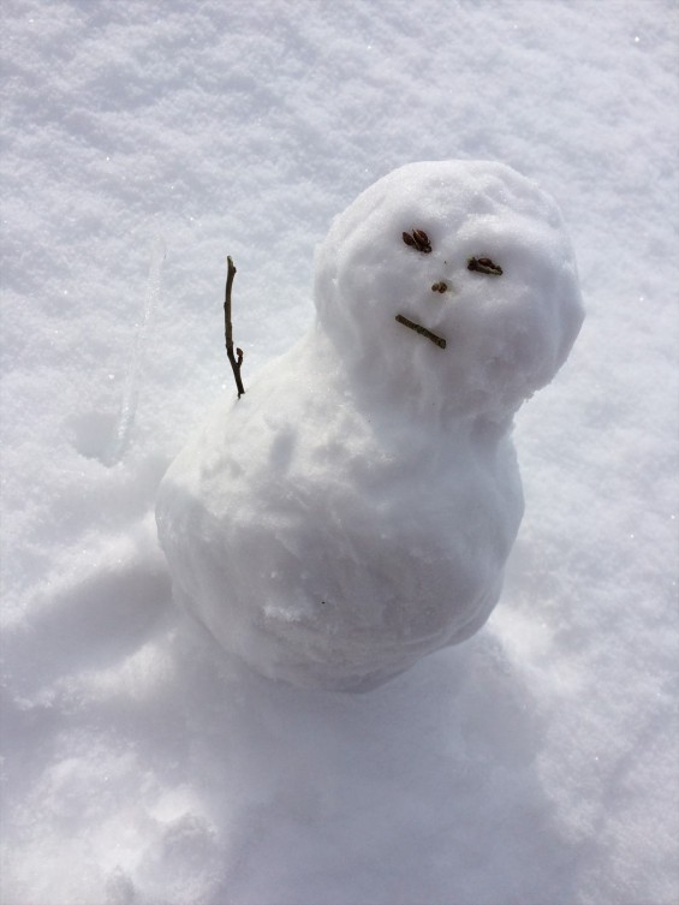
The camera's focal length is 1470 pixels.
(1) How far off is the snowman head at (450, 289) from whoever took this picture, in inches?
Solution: 27.2 in
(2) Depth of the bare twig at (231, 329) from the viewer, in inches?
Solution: 29.5 in
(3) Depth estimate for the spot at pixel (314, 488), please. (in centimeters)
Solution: 73.0 cm
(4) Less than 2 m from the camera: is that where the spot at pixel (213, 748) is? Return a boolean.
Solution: true
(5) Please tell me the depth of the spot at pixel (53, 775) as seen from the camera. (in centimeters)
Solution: 82.4 cm
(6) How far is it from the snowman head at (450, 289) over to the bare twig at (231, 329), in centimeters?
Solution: 12.2 cm
